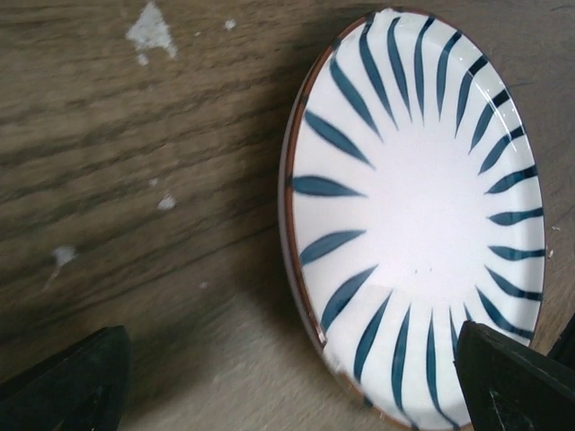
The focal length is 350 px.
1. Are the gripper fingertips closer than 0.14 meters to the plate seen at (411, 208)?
yes
